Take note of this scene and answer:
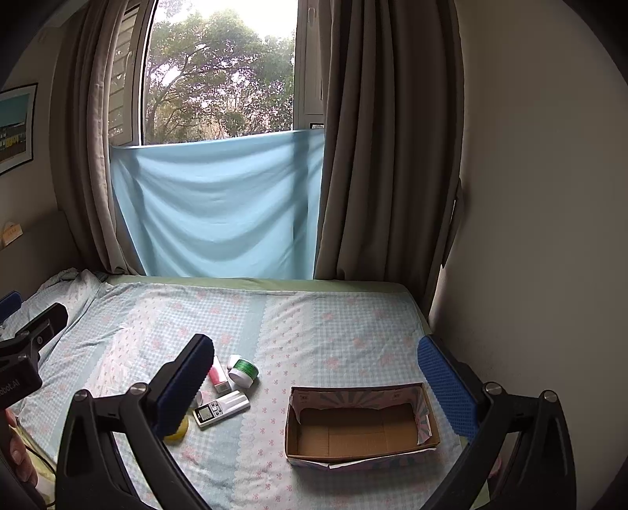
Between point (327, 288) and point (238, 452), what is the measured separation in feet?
2.28

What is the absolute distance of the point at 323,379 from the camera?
2.050ft

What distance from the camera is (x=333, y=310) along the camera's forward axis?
872 millimetres

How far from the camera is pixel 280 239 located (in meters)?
1.20

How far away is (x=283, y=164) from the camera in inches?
40.07

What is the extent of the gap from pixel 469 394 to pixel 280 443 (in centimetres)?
55.9

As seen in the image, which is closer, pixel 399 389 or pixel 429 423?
pixel 429 423

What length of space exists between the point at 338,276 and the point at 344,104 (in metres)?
0.73

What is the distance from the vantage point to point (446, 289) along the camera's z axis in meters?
0.95

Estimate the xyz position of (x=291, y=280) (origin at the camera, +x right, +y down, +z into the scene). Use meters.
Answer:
(-0.101, 0.055, 1.039)

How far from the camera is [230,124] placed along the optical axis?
0.94 meters

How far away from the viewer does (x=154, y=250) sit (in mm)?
1210

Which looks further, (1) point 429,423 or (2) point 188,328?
(2) point 188,328

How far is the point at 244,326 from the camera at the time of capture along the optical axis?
796 millimetres

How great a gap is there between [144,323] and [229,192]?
71.1 cm

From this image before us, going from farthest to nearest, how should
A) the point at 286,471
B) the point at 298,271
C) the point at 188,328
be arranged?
the point at 298,271 > the point at 188,328 > the point at 286,471

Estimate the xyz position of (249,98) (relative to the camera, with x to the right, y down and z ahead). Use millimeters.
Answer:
(-302, -788, 886)
